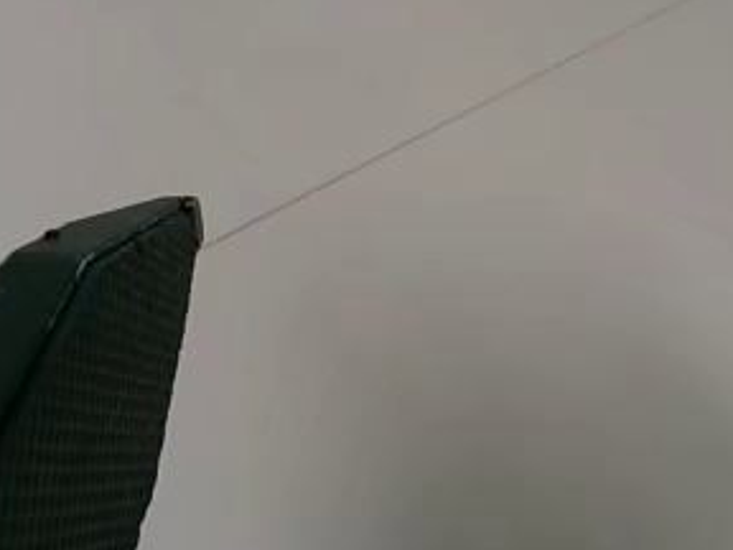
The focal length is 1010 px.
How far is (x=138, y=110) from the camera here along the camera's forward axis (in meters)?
0.37

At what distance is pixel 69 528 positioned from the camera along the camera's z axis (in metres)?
0.07

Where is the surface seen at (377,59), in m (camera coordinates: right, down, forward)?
(0.004, -0.081, 0.370)

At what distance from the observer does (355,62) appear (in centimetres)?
37.1

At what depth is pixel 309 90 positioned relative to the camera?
36.4 centimetres

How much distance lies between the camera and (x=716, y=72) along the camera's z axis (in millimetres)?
343

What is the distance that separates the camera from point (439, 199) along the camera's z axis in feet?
1.06

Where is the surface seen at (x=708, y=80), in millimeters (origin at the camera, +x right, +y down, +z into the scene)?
(120, -68, 342)

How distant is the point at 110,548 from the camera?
0.08 m

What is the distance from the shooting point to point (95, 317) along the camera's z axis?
77 mm

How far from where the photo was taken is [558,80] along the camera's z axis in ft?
1.15
